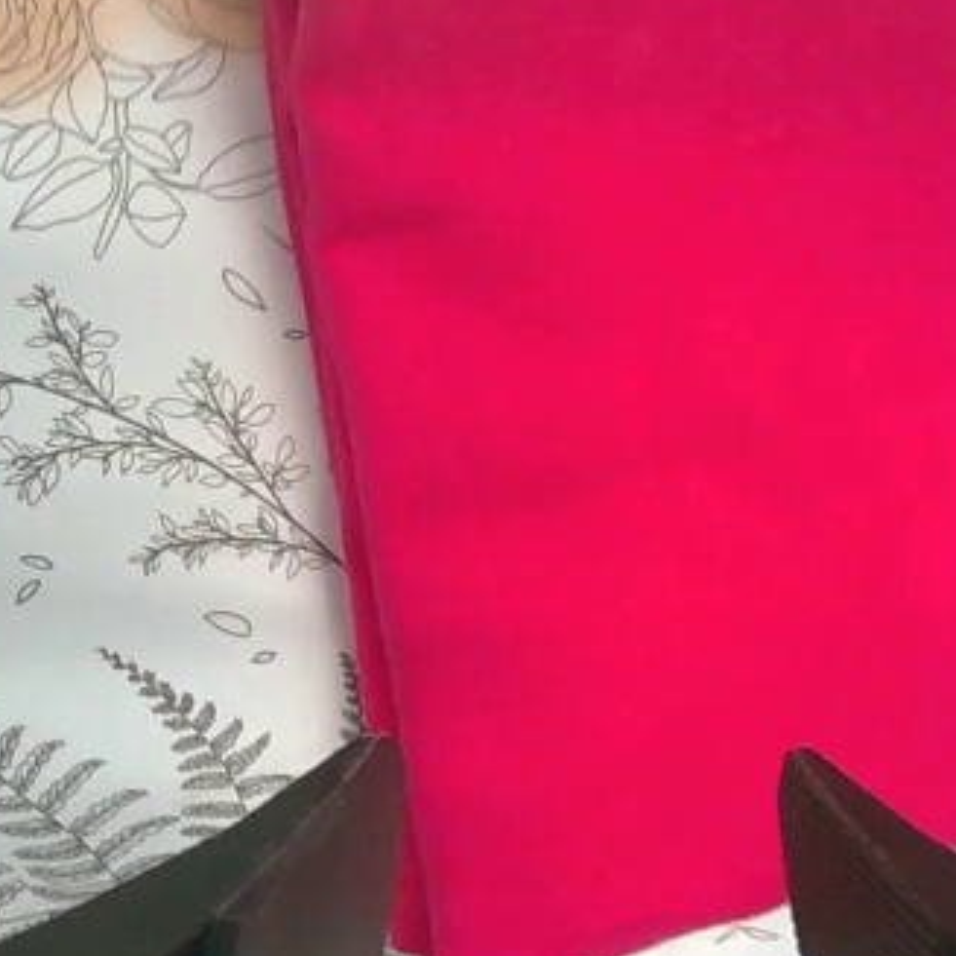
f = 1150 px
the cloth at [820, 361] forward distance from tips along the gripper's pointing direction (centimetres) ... 9.3
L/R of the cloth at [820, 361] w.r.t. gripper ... right
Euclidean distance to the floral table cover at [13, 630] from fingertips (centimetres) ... 11.1
